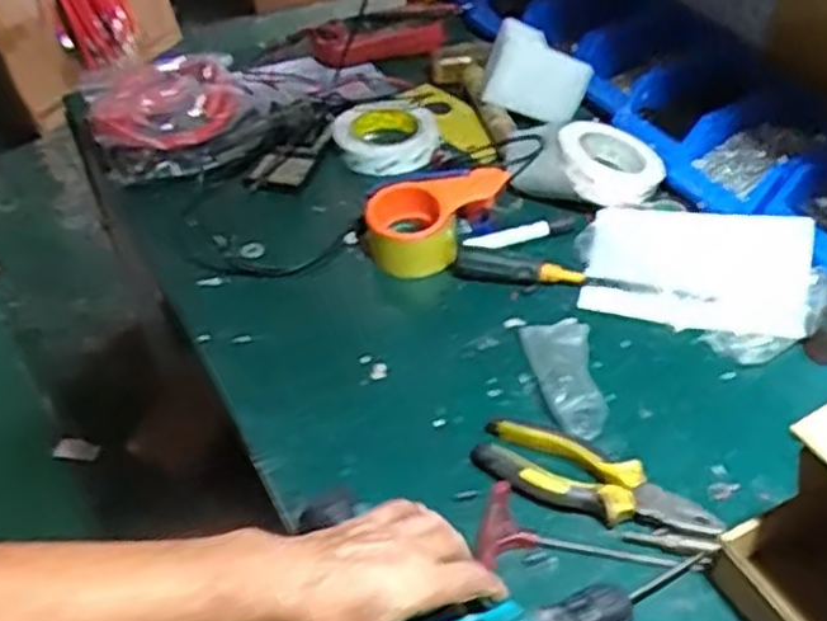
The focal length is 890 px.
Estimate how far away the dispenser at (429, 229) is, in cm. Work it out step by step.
Edge pixels: (363, 209), (507, 184)
Physical size parallel to the image plane ≈ 15.1 cm
Apparent size = √((507 − 363)² + (209 − 184)²) = 146 px
Distance from the camera = focal length × physical size ÷ apparent size = 890 × 15.1 ÷ 146 = 92.0 cm
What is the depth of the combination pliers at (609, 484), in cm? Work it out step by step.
Edge pixels: (476, 446), (723, 527)
Physical size parallel to the image plane ≈ 20.6 cm
Apparent size = √((723 − 476)² + (527 − 446)²) = 260 px
Distance from the camera = focal length × physical size ÷ apparent size = 890 × 20.6 ÷ 260 = 70.5 cm
